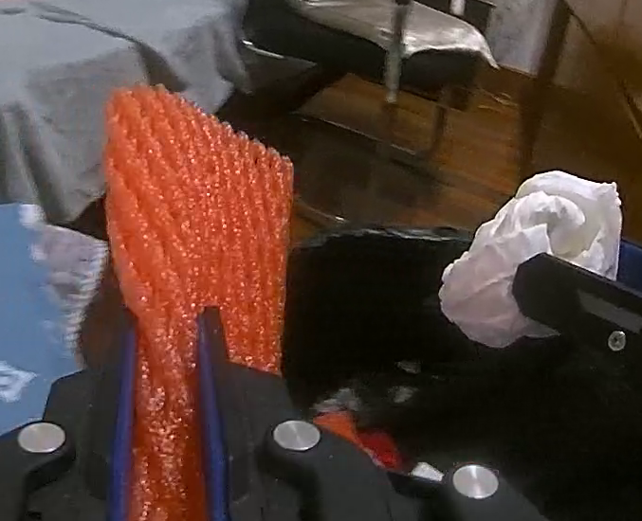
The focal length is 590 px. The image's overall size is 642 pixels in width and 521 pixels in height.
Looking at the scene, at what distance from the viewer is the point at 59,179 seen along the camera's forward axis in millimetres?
850

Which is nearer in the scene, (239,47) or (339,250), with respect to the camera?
(339,250)

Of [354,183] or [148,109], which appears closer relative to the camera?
[148,109]

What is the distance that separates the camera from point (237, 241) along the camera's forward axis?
0.150 meters

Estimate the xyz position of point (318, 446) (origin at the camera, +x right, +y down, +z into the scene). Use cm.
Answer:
(0.1, 2.7, 8.3)

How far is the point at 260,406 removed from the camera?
9.3 centimetres

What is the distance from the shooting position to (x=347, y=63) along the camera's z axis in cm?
121.2

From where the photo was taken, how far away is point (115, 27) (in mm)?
952

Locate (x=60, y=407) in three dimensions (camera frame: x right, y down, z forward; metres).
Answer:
(-0.042, 0.026, 0.088)

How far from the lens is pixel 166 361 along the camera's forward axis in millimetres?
118

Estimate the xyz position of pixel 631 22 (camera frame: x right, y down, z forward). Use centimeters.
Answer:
(53.6, -35.0, 80.1)

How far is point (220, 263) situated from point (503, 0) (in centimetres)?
250.0

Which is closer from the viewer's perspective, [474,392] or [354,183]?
[474,392]

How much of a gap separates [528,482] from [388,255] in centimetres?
20.5

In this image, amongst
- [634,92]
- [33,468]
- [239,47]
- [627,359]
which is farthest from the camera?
[239,47]

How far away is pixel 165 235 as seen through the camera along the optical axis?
0.131m

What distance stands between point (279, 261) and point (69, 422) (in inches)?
3.30

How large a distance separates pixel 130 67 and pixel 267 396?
3.269 ft

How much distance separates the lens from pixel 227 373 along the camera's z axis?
0.100m

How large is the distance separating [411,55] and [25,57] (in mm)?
742

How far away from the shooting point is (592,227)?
0.174 metres

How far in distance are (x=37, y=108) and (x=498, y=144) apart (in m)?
1.685

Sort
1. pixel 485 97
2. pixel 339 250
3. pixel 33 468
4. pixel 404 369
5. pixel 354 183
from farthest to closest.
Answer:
pixel 485 97
pixel 354 183
pixel 404 369
pixel 339 250
pixel 33 468
